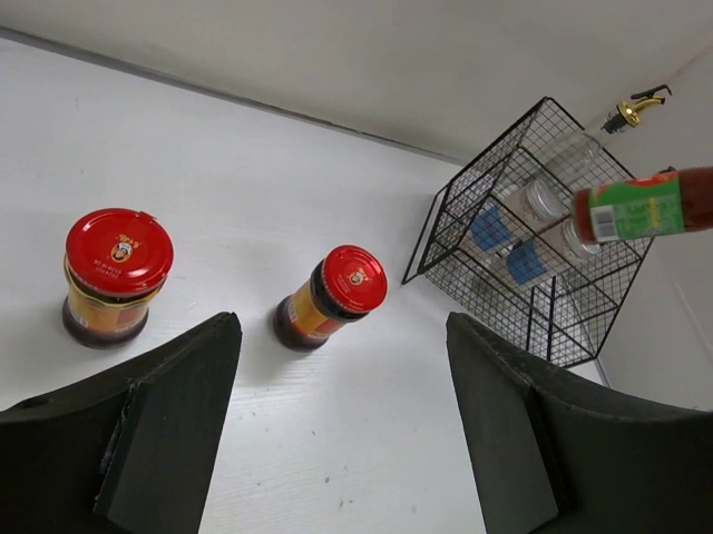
Please compare the spot at 438,109 and the spot at 521,164 and say which is nearer to the camera. The spot at 521,164
Compute the depth of the spot at 446,453 in camera coordinates. 0.514 m
Tell me whether the spot at 456,325 is closer to the camera than the spot at 648,267. Return a boolean. True
